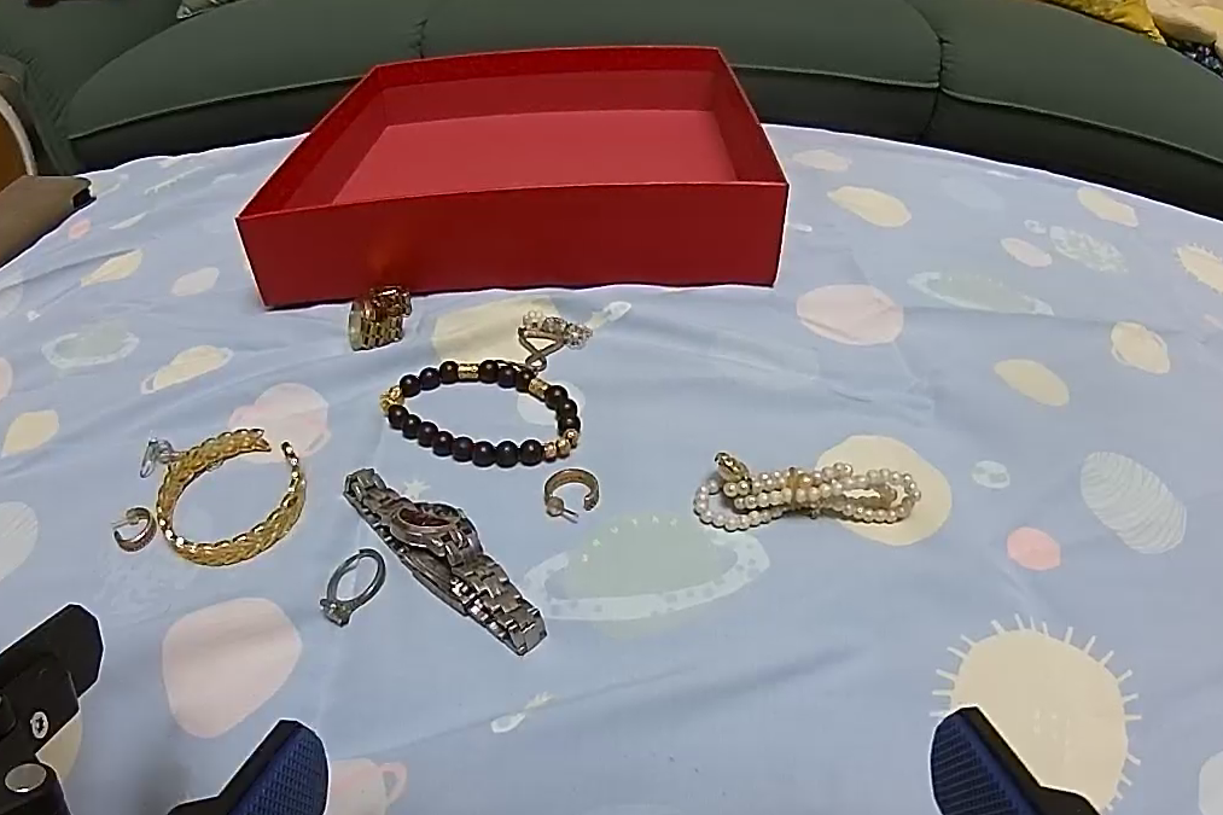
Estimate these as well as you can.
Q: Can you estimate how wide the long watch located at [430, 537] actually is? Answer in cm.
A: Around 2.3 cm
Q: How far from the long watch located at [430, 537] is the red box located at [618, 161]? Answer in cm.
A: Around 28.9 cm
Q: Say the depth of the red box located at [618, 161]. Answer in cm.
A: Around 40.8 cm
